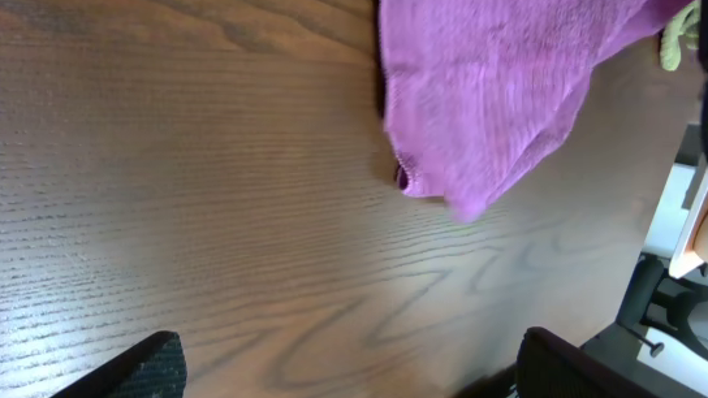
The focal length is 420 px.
The distance from the camera to the spot at (694, 324) comes out to 2850 mm.
Of the spot at (76, 238) and the spot at (288, 380), the camera is closer to the spot at (76, 238).
By my estimate, the cloth at (496, 69) is 337 mm from the camera.
